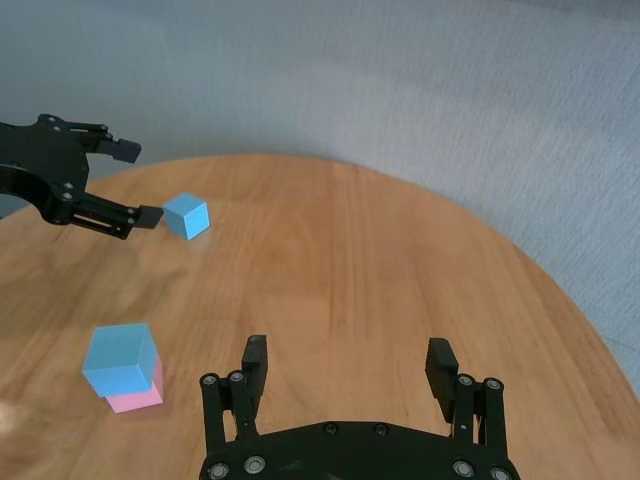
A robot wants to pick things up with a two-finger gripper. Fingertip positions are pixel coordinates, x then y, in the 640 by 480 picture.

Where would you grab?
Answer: [[84, 378], [174, 369]]

